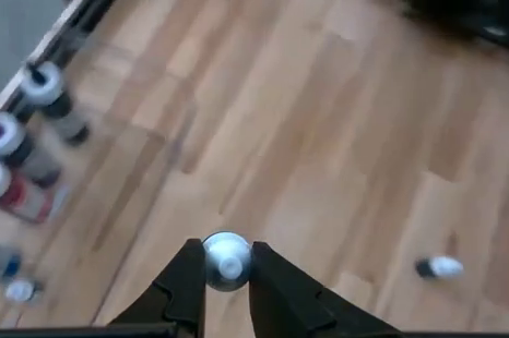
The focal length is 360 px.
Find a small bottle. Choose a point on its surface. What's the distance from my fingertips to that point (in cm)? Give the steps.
Where the fingertips would meet: at (236, 261), depth ≈ 11.0 cm
Small bottle: at (228, 262), depth ≈ 9.8 cm
Forward = object depth - fingertip depth = 9.8 - 11.0 = -1.2 cm
Right of the fingertips ≈ -0.3 cm
Down from the fingertips ≈ -0.2 cm
Straight-line distance = sqrt(forward^2 + right^2 + down^2) = sqrt((-1.2)^2 + (-0.3)^2 + (-0.2)^2) = 1.3 cm
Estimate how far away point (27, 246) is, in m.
0.347
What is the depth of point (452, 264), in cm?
32.4
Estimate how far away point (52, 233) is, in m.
0.352
